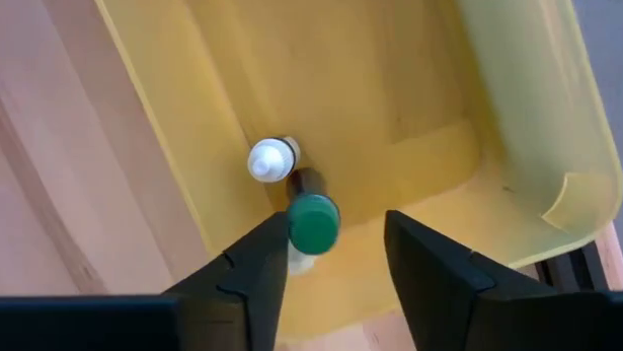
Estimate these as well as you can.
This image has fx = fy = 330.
Is the yellow tray located at column 517, row 103 nearer the camera than the point at column 308, row 50 is? Write 1 for yes and 0 for no.
Answer:
1
What's the distance to the green cap located at column 314, row 224 from the camera position? A rough figure will do.
Answer:
Looks like 107 millimetres.
Camera distance of the point at column 438, row 122? A rough figure will do.
Answer:
Roughly 161 millimetres.
